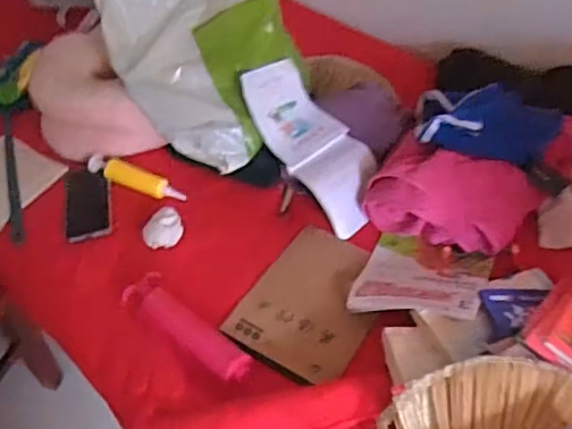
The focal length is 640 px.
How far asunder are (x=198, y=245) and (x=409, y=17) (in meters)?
0.605

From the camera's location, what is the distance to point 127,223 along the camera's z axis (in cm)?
102.3

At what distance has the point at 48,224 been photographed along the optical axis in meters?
1.039

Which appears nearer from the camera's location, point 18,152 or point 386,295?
point 386,295

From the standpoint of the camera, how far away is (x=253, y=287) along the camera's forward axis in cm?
95.0

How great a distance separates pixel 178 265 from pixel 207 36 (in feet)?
1.236

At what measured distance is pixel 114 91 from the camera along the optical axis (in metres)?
1.111

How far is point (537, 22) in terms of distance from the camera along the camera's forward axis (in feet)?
3.785

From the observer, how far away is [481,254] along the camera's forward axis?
954 millimetres

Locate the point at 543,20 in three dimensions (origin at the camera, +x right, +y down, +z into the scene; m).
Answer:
(0.472, -0.355, 1.148)

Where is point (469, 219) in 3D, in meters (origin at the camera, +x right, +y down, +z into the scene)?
(0.278, 0.008, 0.953)

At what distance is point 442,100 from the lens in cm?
106.8

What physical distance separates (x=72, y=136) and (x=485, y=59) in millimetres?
768

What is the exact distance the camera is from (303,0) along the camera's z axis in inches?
47.29

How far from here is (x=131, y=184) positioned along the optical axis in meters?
1.057

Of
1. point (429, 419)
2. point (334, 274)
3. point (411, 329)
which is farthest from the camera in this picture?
point (334, 274)

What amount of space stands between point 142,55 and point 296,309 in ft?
1.581

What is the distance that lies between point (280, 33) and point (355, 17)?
23.3 cm

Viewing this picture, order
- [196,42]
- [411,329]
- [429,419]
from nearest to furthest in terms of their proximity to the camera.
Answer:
[429,419]
[411,329]
[196,42]

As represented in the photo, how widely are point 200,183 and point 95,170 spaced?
0.175 meters

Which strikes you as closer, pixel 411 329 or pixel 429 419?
pixel 429 419

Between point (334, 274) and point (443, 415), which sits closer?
point (443, 415)

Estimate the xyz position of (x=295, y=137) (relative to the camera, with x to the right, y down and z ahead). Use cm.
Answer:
(1.6, -12.4, 103.3)
